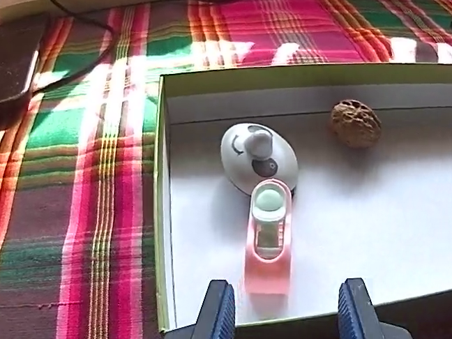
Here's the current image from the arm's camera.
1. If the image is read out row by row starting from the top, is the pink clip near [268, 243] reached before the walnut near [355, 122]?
no
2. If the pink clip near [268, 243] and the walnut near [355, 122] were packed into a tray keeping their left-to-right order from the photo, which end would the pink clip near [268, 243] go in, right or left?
left
